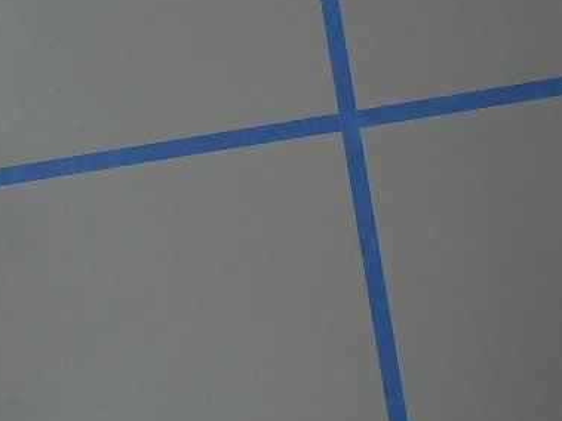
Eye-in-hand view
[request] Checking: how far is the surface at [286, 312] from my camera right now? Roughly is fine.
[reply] 37 cm.
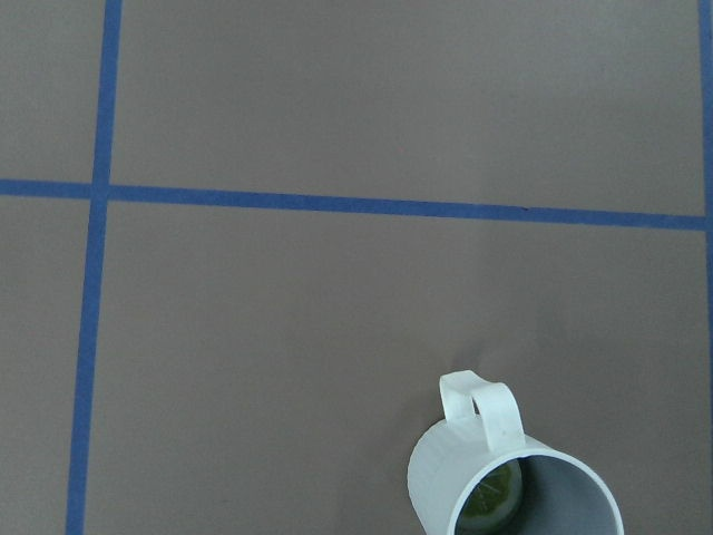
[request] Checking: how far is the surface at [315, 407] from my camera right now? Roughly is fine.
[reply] 31 cm.
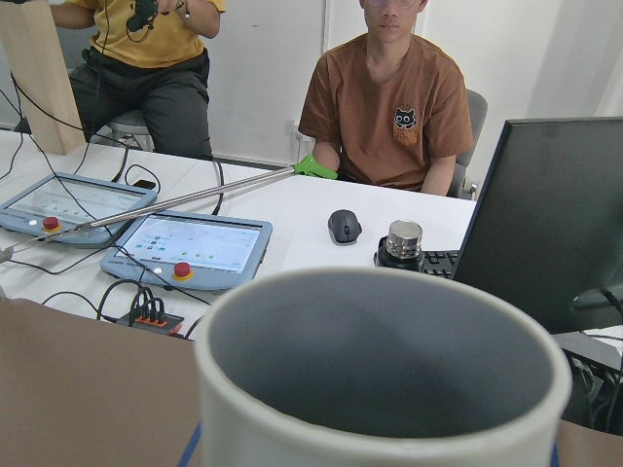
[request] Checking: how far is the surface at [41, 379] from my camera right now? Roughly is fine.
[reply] 57 cm.
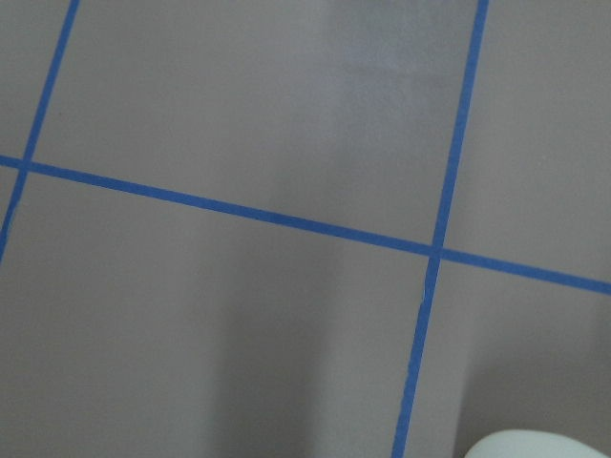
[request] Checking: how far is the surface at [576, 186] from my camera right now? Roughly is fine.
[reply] 39 cm.
